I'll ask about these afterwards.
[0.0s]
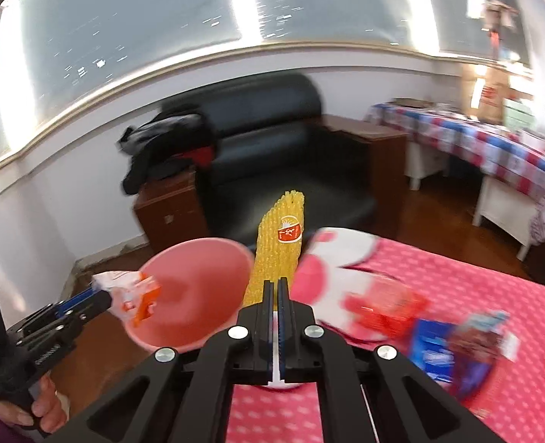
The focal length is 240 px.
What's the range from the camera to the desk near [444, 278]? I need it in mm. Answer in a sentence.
The desk near [444, 278] appears at a camera distance of 260 millimetres.
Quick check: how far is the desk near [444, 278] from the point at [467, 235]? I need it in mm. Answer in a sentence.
The point at [467, 235] lies at a distance from the desk near [444, 278] of about 1041 millimetres.
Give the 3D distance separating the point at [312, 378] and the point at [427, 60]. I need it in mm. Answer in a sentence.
The distance separating the point at [312, 378] and the point at [427, 60] is roughly 2227 millimetres.
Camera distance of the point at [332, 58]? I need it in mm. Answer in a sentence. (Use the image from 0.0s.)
Measured from the camera, the point at [332, 58] is 1132 millimetres away.
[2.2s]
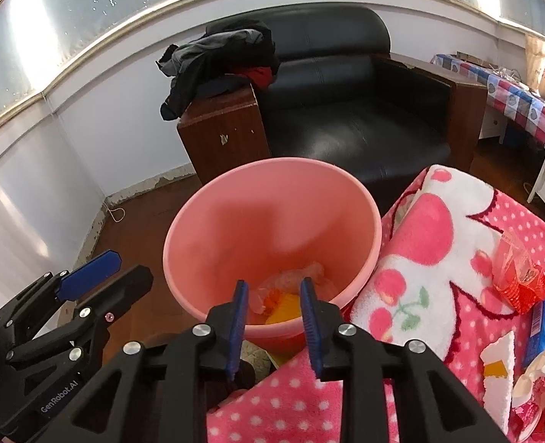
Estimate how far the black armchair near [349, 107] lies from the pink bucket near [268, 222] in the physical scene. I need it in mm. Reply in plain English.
Straight-line distance, the pink bucket near [268, 222] to the black armchair near [349, 107]: 680 millimetres.
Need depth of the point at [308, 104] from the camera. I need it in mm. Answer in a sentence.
The range from the camera to the point at [308, 104] is 844 millimetres.
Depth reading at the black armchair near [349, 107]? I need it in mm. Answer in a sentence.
In this image, the depth of the black armchair near [349, 107] is roughly 782 millimetres.
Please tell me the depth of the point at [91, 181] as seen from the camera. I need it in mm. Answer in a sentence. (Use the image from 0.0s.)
The point at [91, 181] appears at a camera distance of 1080 millimetres.
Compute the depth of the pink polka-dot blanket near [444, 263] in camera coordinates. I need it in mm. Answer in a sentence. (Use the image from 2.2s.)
From where the picture was taken, the pink polka-dot blanket near [444, 263] is about 182 millimetres away.
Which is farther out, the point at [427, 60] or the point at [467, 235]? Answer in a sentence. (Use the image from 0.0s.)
Measured from the camera, the farther of the point at [427, 60] and the point at [467, 235] is the point at [427, 60].
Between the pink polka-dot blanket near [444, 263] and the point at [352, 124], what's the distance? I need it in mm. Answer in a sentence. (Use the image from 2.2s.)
From the pink polka-dot blanket near [444, 263] to the point at [352, 124] it is 626 millimetres.
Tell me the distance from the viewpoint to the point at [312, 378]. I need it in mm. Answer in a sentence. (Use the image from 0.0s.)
The point at [312, 378] has a depth from the camera of 66 millimetres.
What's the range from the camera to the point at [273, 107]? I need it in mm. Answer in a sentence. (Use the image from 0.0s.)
From the lens, the point at [273, 107] is about 1024 millimetres away.
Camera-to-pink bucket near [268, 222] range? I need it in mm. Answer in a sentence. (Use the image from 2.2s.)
The distance from the camera to the pink bucket near [268, 222] is 349 millimetres.
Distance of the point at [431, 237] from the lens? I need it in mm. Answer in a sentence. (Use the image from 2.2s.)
The point at [431, 237] has a depth from the camera of 198 millimetres.
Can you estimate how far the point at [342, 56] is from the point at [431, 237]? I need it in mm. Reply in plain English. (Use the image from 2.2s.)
Straight-line distance, the point at [431, 237] to the point at [342, 56]: 917 millimetres.
